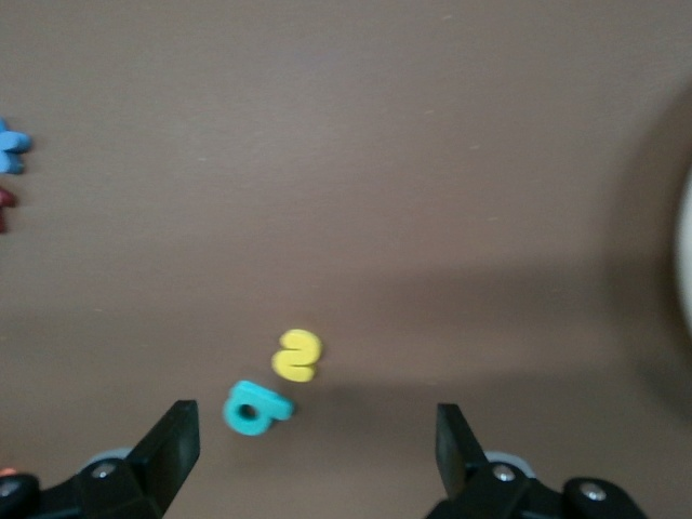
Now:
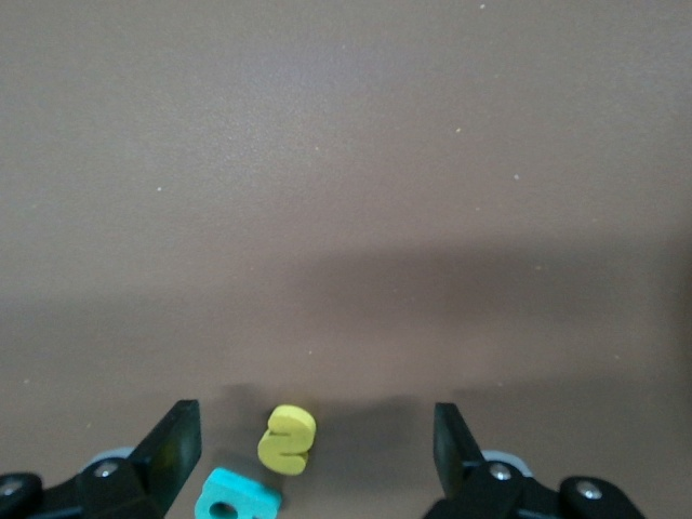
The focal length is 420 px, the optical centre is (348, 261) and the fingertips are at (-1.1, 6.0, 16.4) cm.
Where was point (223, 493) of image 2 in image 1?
[247, 397]
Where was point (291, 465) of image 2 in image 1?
[299, 374]
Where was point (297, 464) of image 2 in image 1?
[305, 373]
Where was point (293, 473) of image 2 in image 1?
[302, 380]
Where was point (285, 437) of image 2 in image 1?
[294, 351]
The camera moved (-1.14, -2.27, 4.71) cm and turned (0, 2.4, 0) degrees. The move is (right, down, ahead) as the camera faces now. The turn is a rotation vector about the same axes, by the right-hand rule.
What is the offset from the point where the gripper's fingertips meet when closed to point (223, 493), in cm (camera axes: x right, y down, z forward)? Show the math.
Same point in image 1: (247, 397)
Lens distortion: small
Without the rotation = (247, 397) rotated by (0, -2.4, 0) degrees = (228, 399)
Shift in y = 399 - 493 = -94 px
Pixels from centre = 399 - 261 = 138 px
Depth = (focal length · move down - pixels from centre · move ahead) / shift = (420 · (-2.27) - 138 · 4.71) / (-94) = (-953.4 - 649.98) / (-94) = -1603.38 / (-94) = 17.1 cm
Right of the camera = (x - centre x) · depth / focal length = (223 - 348) · 17.1 / 420 = -5.1 cm
Down from the camera = (y - centre y) · depth / focal length = (493 - 261) · 17.1 / 420 = 9.4 cm
From the fingertips = (right, down, depth) - fingertips = (-5.1, 9.4, 17.1) - (-1.1, 6.0, 16.4) = (-4.0, 3.4, 0.7) cm
Between the fingers? no
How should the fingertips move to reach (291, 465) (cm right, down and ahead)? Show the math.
Same point in image 1: (299, 374)
Lens distortion: small
Without the rotation = (299, 374) rotated by (0, -2.4, 0) degrees = (281, 375)
Shift in y = 375 - 465 = -90 px
Pixels from centre = 375 - 261 = 114 px
Depth = (focal length · move down - pixels from centre · move ahead) / shift = (420 · (-2.27) - 114 · 4.71) / (-90) = (-953.4 - 536.94) / (-90) = -1490.34 / (-90) = 16.6 cm
Right of the camera = (x - centre x) · depth / focal length = (291 - 348) · 16.6 / 420 = -2.3 cm
Down from the camera = (y - centre y) · depth / focal length = (465 - 261) · 16.6 / 420 = 8.1 cm
From the fingertips = (right, down, depth) - fingertips = (-2.3, 8.1, 16.6) - (-1.1, 6.0, 16.4) = (-1.2, 2.1, 0.2) cm
Between the fingers? no
